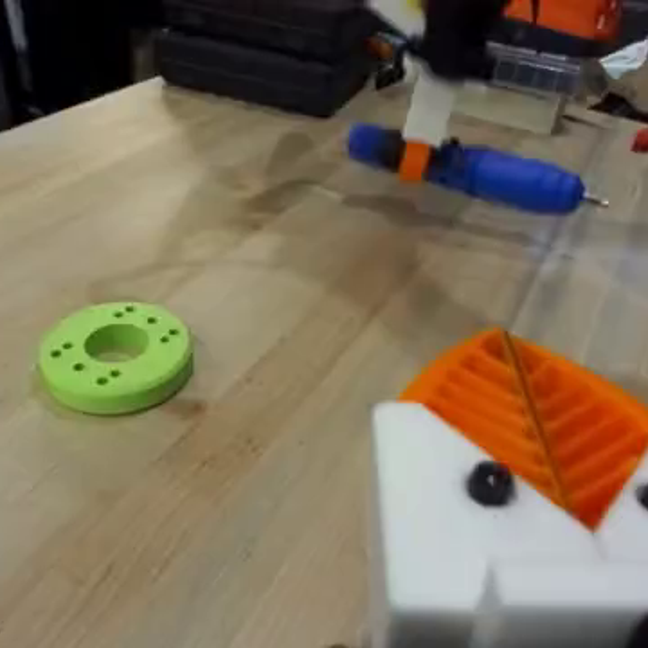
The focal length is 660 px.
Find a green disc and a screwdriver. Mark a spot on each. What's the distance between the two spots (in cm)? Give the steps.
Green disc: pixel (116, 357), depth ≈ 41.5 cm
Screwdriver: pixel (506, 179), depth ≈ 49.4 cm
Offset across the image ≈ 29.7 cm
Depth offset = 49.4 - 41.5 = 7.9 cm
Distance = √(offset across the image² + depth offset²) = √(29.7² + 7.9²) = 30.7 cm
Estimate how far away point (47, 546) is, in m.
0.313
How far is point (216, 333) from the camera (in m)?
0.450
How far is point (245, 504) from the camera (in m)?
0.342
